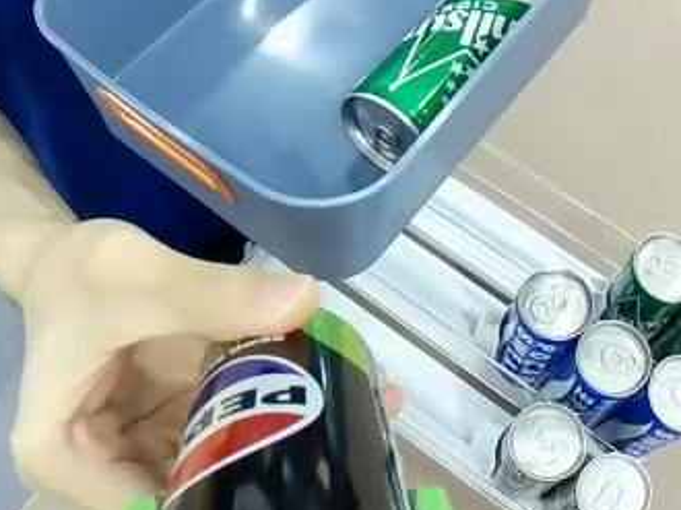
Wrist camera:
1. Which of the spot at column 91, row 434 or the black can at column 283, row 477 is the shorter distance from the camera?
The black can at column 283, row 477.
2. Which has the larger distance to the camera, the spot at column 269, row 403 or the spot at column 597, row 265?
The spot at column 597, row 265.
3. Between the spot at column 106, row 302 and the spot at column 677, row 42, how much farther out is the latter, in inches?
Around 20.7 inches.
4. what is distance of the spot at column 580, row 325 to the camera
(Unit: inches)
Around 18.7 inches.
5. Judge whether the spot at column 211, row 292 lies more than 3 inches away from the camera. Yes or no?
Yes.
